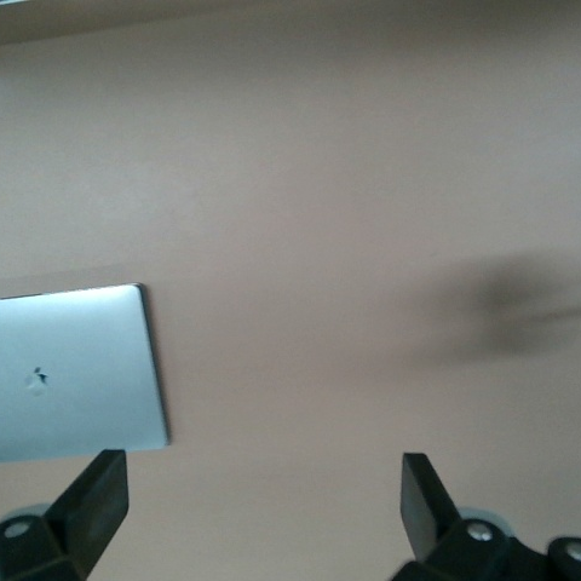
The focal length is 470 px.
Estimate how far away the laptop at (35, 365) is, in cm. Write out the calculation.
Physical size ≈ 21.0 cm
Edges: (27, 297), (46, 458)
Apparent size = √((46 - 27)² + (458 - 297)²) = 162 px
Depth = focal length × physical size / apparent size = 470 × 21.0 / 162 = 60.9 cm
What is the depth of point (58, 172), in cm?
55.5
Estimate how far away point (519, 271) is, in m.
0.55
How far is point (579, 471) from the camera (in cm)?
58.4
